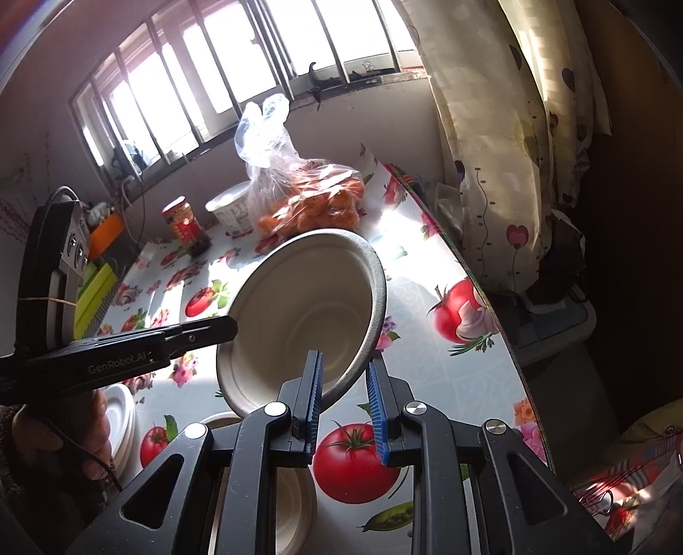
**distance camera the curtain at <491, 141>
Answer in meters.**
0.314 meters

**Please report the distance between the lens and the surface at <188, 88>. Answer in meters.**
0.503 meters

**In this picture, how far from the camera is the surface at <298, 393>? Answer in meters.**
0.091 meters

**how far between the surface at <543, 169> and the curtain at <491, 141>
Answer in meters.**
0.127 meters

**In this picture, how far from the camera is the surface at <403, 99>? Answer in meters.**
0.509 meters

